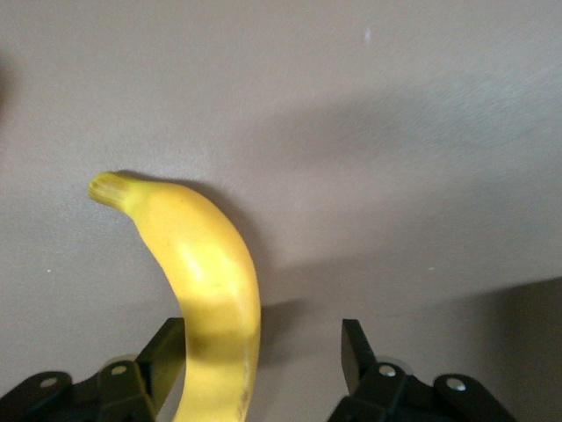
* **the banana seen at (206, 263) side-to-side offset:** Left: 23 millimetres
